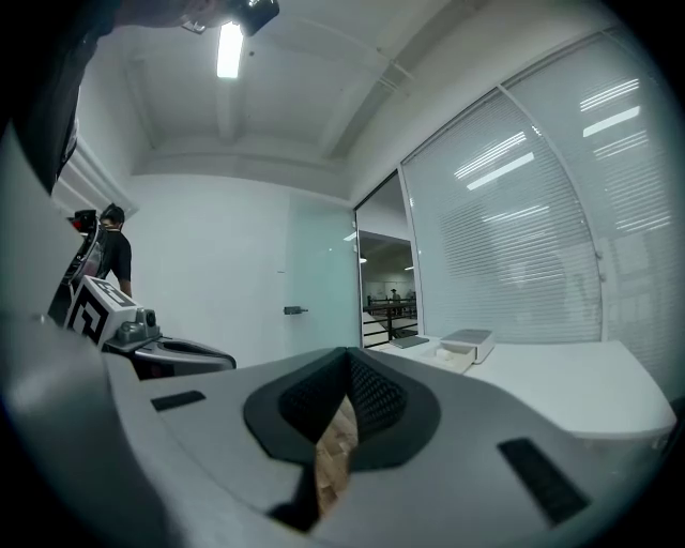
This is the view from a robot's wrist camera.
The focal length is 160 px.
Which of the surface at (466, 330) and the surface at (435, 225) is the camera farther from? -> The surface at (435, 225), I'd say.
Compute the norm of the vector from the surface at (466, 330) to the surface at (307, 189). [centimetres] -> It's about 219.1 centimetres.
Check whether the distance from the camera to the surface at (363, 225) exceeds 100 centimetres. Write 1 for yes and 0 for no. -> 1
